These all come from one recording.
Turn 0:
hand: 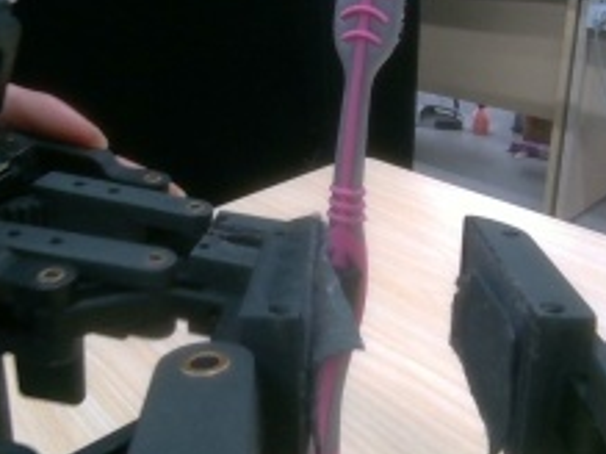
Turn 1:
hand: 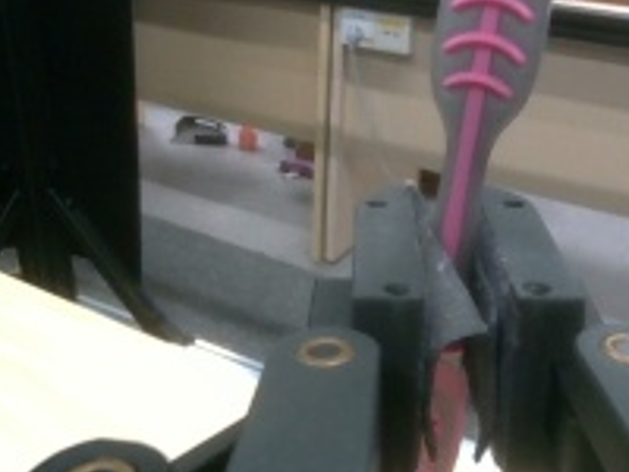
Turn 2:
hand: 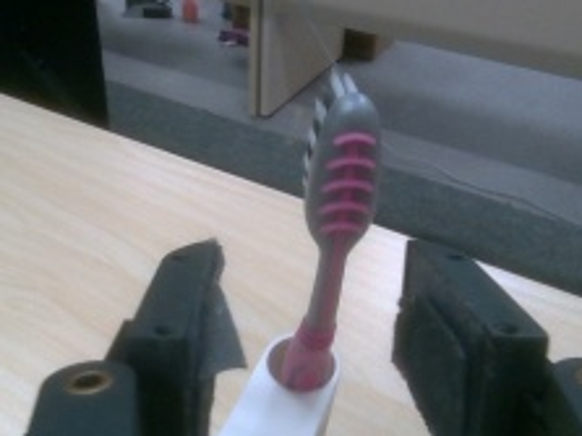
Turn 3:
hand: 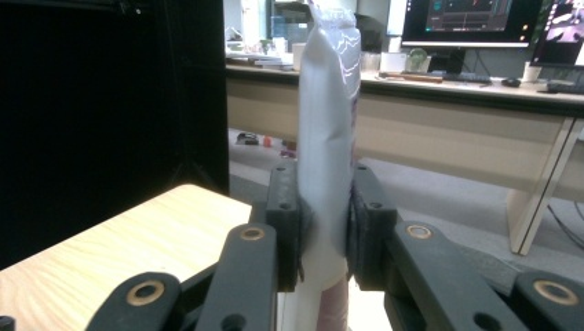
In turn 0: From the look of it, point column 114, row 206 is 0.174 m from the camera.
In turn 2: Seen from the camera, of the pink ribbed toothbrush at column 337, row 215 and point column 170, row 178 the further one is point column 170, row 178.
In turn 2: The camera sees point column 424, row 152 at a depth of 1.626 m.
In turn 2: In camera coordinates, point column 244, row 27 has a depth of 2.188 m.
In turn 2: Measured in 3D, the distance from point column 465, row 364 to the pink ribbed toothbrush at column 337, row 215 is 0.033 m.
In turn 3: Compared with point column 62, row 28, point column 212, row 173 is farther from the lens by 0.517 m.
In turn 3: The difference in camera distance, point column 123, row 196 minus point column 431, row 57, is -0.385 m.
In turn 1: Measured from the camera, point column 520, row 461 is 0.078 m away.
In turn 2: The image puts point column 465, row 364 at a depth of 0.077 m.
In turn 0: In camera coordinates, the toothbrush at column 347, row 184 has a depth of 0.133 m.
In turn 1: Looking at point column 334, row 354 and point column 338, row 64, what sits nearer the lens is point column 334, row 354.
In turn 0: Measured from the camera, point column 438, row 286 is 0.434 m away.
